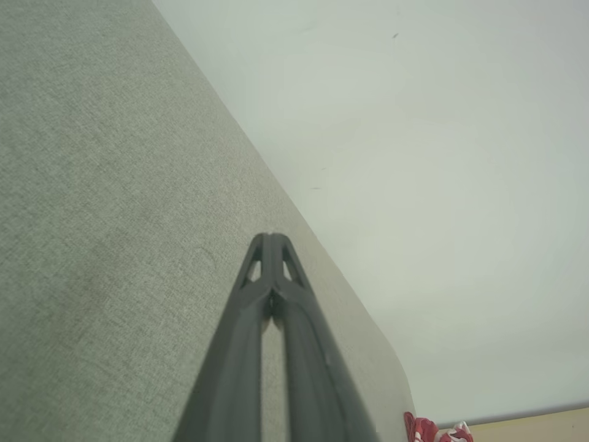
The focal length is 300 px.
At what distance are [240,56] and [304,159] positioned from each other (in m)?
0.23

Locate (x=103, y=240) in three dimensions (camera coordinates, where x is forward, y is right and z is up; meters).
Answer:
(0.150, -0.103, -0.011)

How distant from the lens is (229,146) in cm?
34.3

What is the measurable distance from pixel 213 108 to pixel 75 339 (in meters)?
0.31

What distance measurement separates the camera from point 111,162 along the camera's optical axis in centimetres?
17.5

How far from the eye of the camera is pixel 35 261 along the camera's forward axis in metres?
0.12

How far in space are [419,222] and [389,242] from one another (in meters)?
0.08

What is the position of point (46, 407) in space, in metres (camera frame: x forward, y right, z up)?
(0.102, -0.099, -0.075)

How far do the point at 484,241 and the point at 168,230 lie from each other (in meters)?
0.74

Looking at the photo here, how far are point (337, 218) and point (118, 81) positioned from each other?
55.0 centimetres

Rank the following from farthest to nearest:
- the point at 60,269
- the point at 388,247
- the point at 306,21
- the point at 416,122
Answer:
the point at 388,247 → the point at 416,122 → the point at 306,21 → the point at 60,269

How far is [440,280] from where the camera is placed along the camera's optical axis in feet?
2.59

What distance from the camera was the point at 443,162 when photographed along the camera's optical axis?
0.62m

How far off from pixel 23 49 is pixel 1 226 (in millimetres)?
113

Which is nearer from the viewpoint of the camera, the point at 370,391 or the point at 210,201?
the point at 210,201

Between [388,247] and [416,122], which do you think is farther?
[388,247]

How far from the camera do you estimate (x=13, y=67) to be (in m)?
0.14

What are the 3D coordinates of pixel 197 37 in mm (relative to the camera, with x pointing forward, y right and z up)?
(506, -167, 320)

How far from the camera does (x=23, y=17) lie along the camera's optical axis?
0.16 metres

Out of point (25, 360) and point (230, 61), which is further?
point (230, 61)

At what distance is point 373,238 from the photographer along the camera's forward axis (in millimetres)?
729

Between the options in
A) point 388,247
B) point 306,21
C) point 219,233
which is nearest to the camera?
point 219,233

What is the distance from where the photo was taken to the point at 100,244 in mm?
147
